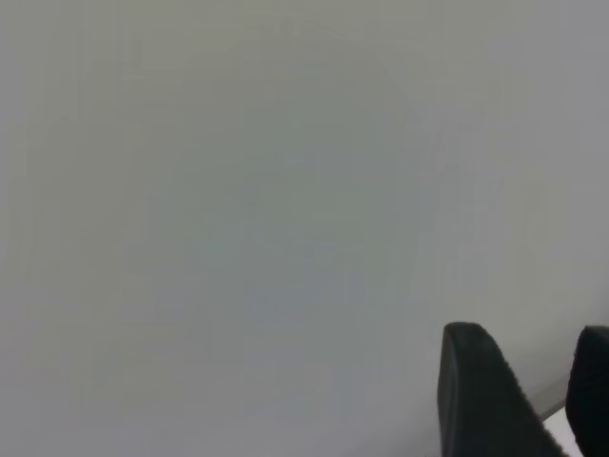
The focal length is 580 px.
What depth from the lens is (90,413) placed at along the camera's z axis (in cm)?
37.8

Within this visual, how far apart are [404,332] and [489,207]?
5.02 inches

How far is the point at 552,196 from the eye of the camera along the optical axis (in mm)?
518

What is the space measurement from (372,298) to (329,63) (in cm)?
19.0

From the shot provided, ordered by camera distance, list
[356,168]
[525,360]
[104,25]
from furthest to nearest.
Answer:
[525,360] > [356,168] > [104,25]

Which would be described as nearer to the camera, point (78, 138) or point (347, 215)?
point (78, 138)

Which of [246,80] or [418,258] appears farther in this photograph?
[418,258]

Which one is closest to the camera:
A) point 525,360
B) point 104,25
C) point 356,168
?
point 104,25

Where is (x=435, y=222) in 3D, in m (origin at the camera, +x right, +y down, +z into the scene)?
(0.099, -0.010, 0.462)

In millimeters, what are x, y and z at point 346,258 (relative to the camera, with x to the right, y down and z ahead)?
(27, 17, 432)

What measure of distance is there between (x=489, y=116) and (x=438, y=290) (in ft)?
0.49

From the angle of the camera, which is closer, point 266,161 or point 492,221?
point 266,161

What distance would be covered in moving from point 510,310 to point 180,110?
376 millimetres

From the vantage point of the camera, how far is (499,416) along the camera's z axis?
8.7cm

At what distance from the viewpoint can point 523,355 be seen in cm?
59.8

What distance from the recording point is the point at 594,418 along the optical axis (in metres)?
0.12

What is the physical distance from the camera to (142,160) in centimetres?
32.8

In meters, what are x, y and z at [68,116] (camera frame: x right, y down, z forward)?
(-0.124, -0.061, 0.302)

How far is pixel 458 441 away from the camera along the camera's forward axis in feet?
0.26

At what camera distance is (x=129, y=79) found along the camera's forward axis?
30.9 centimetres

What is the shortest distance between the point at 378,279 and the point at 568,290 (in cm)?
24.6

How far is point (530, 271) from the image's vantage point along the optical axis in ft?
1.80

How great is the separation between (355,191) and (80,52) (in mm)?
197
